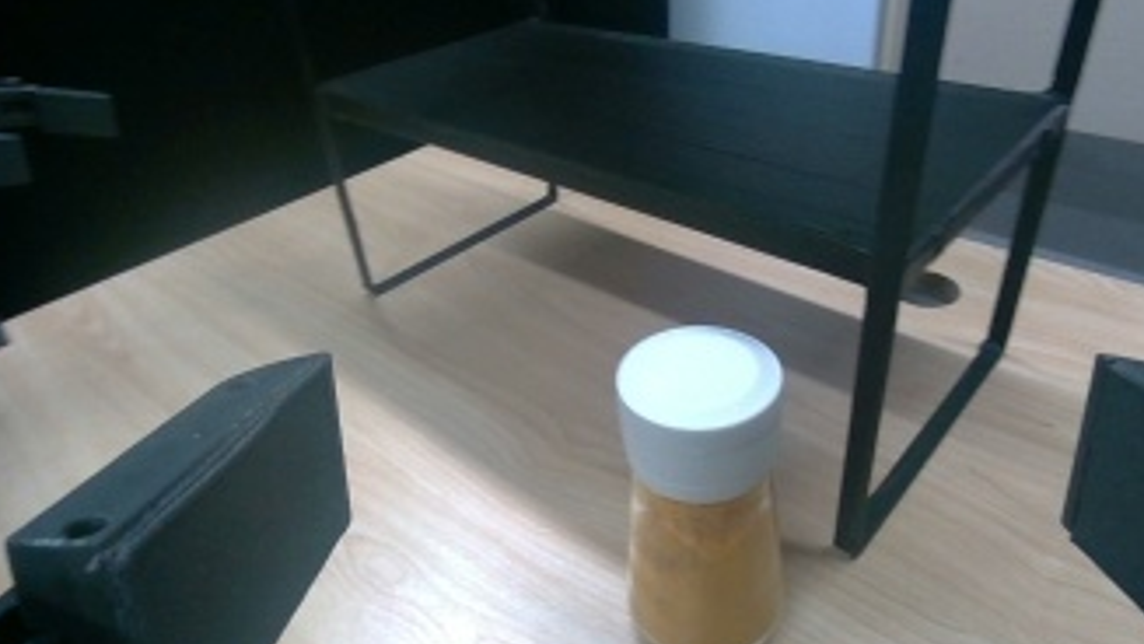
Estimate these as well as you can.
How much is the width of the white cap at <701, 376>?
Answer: 5.7 cm
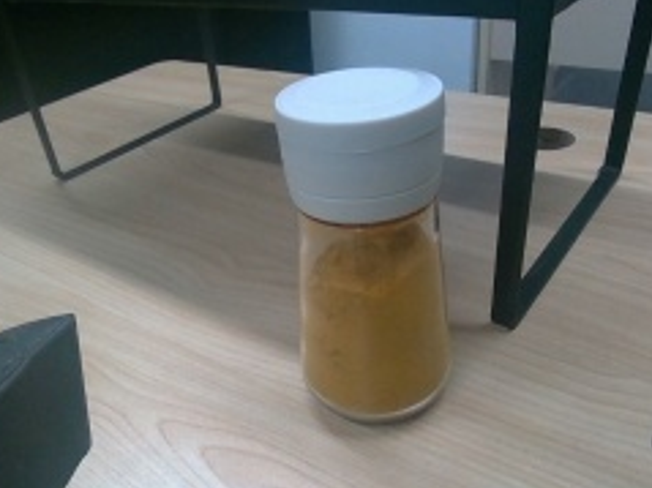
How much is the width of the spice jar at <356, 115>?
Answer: 5.6 cm
